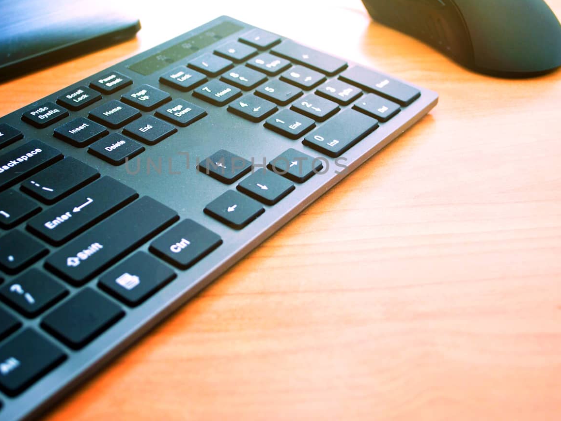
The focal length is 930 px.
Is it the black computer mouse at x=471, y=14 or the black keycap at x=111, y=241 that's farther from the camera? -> The black computer mouse, I'd say.
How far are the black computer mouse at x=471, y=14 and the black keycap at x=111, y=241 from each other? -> That's roughly 213 mm.
